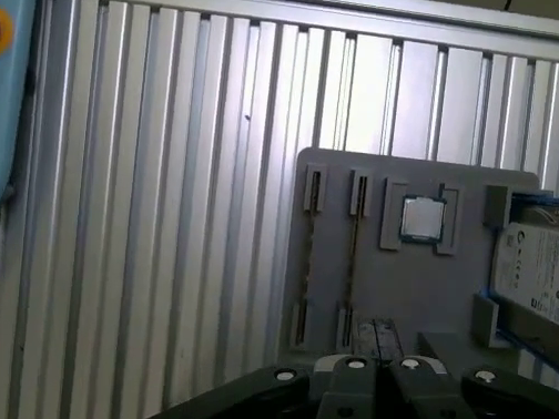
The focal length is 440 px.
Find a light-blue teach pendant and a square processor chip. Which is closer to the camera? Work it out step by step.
Light-blue teach pendant: pixel (2, 69), depth ≈ 30.6 cm
Square processor chip: pixel (420, 218), depth ≈ 35.1 cm
Compare the depths: 30.6 < 35.1
Closer to the camera: light-blue teach pendant
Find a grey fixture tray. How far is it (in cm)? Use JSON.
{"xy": [403, 292], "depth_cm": 36.3}
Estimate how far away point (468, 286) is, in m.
0.368
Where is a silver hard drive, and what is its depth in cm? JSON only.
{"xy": [557, 273], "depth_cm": 27.9}
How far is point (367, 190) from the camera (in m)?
0.337
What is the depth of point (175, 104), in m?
0.352
